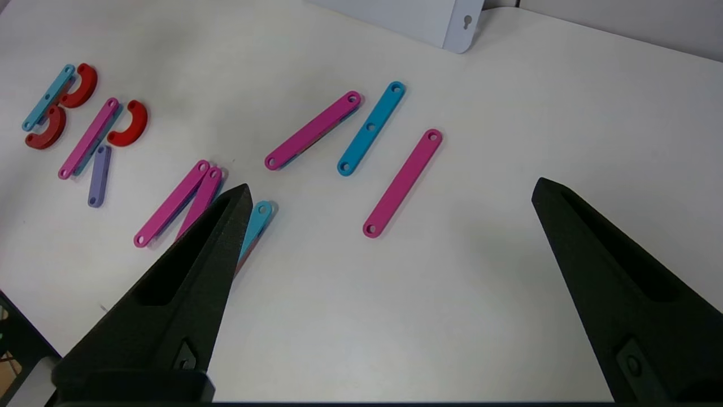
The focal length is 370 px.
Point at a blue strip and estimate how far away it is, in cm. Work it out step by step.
Location: (392, 95)
Edges: (340, 174), (401, 82)
Size in the image = √((401 - 340)² + (174 - 82)²) = 110 px
Physical size ≈ 12.1 cm
Distance = focal length · physical size / size in the image = 370 · 12.1 / 110 = 40.7 cm
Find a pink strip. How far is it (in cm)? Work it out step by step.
Location: (430, 142)
Edges: (367, 235), (438, 130)
Size in the image = √((438 - 367)² + (235 - 130)²) = 127 px
Physical size ≈ 13.0 cm
Distance = focal length · physical size / size in the image = 370 · 13.0 / 127 = 37.9 cm
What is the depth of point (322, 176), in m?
0.404
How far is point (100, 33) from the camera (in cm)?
56.5
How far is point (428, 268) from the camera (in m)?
0.350
